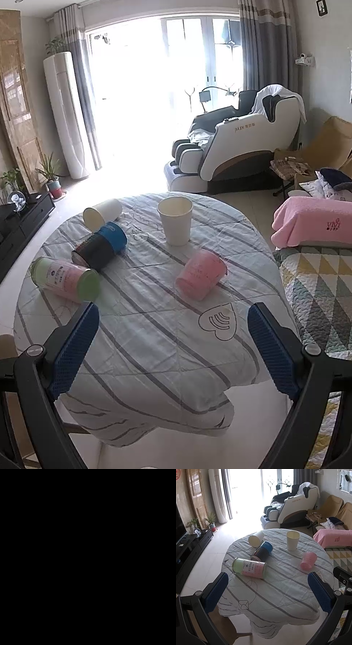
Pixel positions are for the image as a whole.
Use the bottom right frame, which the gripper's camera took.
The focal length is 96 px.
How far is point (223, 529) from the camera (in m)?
2.276
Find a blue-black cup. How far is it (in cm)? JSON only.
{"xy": [261, 551], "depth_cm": 41.9}
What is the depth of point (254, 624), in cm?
27.7
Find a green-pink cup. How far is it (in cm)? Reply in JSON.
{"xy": [250, 568], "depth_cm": 35.0}
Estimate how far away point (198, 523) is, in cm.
176.7
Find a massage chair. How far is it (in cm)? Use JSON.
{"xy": [293, 508], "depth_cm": 177.0}
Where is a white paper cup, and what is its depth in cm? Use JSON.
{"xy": [292, 540], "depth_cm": 45.2}
